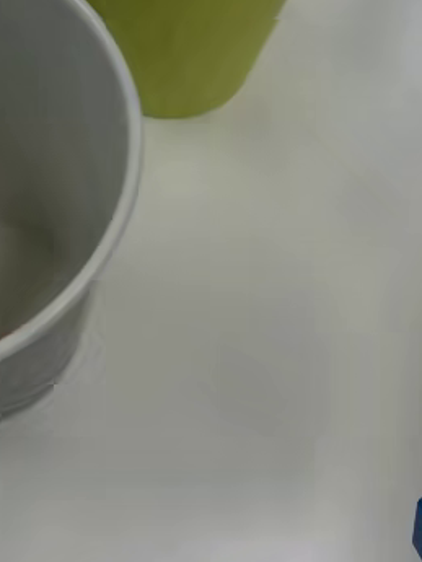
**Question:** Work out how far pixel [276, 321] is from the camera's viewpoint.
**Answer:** About 48.6 cm

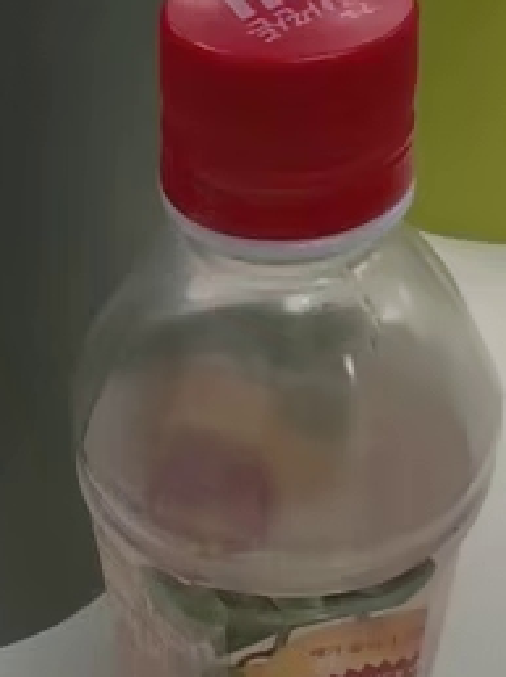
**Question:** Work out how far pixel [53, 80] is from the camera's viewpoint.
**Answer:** About 19.4 cm

